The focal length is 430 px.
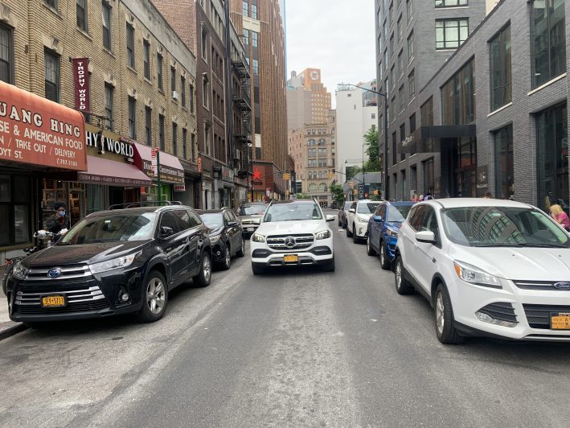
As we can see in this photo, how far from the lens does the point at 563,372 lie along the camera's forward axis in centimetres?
407

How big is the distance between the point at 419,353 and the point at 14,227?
11.2 metres

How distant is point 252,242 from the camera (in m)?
9.59

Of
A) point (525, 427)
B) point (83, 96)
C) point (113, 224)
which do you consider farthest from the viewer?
point (83, 96)

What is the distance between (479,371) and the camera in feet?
13.7

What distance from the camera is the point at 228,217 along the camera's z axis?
1313cm

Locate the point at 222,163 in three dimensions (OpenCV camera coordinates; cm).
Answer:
(-534, -428, 3650)

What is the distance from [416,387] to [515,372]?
3.55 ft

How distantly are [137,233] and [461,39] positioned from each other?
31.0 m

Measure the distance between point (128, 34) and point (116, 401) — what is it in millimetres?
18666

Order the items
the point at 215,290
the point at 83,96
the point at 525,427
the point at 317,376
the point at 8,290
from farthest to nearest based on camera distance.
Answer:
the point at 83,96 → the point at 215,290 → the point at 8,290 → the point at 317,376 → the point at 525,427

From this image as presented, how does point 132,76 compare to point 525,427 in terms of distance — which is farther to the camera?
point 132,76

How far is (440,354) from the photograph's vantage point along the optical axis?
15.3 ft

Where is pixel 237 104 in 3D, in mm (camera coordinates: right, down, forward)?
(-4884, -11214, 44161)

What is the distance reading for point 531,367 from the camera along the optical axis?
4224 mm

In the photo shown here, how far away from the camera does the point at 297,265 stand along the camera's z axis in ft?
30.6

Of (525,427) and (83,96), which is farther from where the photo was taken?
(83,96)

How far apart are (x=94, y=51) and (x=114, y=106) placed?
226cm

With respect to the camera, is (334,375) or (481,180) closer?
(334,375)

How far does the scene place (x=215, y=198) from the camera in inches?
1376

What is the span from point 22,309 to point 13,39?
340 inches

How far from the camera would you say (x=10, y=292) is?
5918 millimetres

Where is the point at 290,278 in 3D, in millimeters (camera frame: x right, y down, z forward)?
(124, 1425, 9445)
